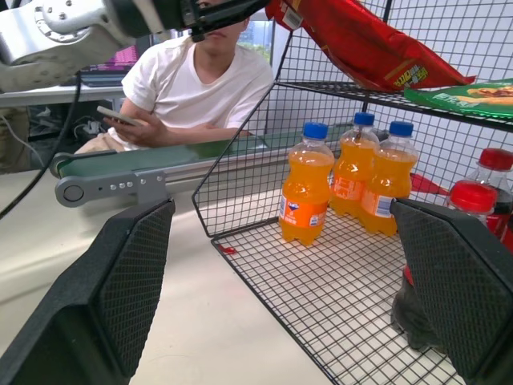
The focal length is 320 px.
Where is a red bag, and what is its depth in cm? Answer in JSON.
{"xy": [383, 59], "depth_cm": 29.9}
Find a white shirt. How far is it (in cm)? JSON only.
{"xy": [163, 84], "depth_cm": 99.6}
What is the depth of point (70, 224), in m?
0.442
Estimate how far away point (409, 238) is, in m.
0.091
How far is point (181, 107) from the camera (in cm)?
102.9
